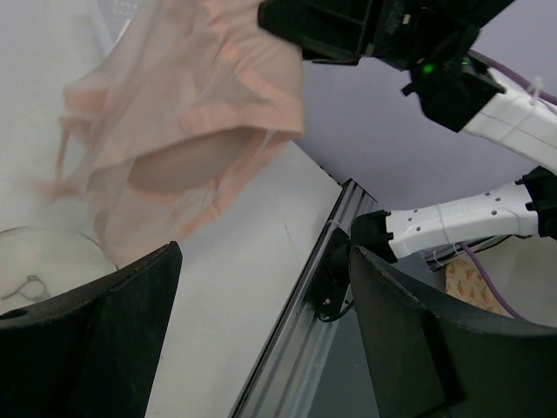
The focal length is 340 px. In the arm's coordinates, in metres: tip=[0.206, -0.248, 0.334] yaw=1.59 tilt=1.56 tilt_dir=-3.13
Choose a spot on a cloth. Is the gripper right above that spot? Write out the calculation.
Cloth: pixel (192, 104)
Spot straight below the gripper: (108, 386)
Offset right in the image ≈ -0.042 m, ignoring height (the point only appears right of the landing spot because of the viewpoint)
Offset up in the image ≈ 0.107 m
Image right, in the arm's axes = (cos(yaw), sin(yaw)) = (cos(1.59), sin(1.59)) = (-0.019, 1.000)
Image up, in the arm's axes = (-sin(yaw), cos(yaw)) = (-1.000, -0.019)
Move = offset right · image right + offset up · image up = -0.042 · (-0.019, 1.000) + 0.107 · (-1.000, -0.019) = (-0.106, -0.044) m
Target = tip + move = (0.206, -0.248) + (-0.106, -0.044) = (0.100, -0.292) m
Length of the move = √((-0.106)² + (-0.044)²) = 0.115 m
Lined up (within 0.02 m)? 0.115 ≥ 0.02, so no
